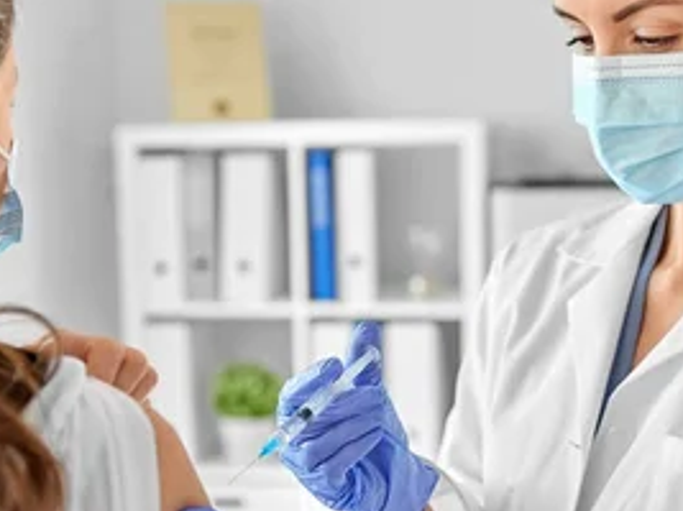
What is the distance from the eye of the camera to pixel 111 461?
34.8 inches

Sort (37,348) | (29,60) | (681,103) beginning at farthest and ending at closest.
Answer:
(29,60)
(681,103)
(37,348)

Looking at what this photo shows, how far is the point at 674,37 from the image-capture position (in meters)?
1.27

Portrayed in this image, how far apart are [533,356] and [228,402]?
1759 millimetres

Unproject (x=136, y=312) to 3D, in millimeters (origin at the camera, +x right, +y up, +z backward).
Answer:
(-430, -121, -3159)

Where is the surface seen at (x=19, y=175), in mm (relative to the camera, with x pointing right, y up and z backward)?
(-625, 156, -2930)

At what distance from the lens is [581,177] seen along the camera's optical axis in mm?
3081

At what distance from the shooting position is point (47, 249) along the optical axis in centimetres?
307

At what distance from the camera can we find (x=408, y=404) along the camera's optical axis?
305 centimetres

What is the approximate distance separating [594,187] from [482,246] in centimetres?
27

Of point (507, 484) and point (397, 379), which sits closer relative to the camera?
point (507, 484)

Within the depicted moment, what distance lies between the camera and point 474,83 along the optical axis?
130 inches

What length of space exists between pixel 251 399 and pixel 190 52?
0.74 m

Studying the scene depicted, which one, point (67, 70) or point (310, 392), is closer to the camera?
point (310, 392)

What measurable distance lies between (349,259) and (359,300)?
0.29 feet

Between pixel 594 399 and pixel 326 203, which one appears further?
pixel 326 203

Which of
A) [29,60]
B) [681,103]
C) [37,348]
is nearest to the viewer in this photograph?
[37,348]

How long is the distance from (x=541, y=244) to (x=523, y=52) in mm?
1788

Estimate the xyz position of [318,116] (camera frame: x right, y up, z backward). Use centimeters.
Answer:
(-5, 31, -338)

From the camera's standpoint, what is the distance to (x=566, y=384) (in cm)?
139

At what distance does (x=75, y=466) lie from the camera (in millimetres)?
866

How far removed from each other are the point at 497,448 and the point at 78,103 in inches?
78.3

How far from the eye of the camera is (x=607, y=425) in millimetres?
1323
